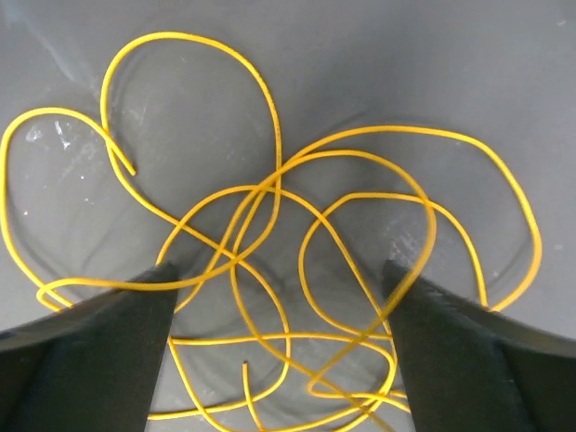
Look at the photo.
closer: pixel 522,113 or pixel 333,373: pixel 522,113
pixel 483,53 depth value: 13.3cm
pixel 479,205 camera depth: 14.6cm
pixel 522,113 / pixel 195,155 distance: 12.7cm
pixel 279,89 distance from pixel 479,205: 9.2cm
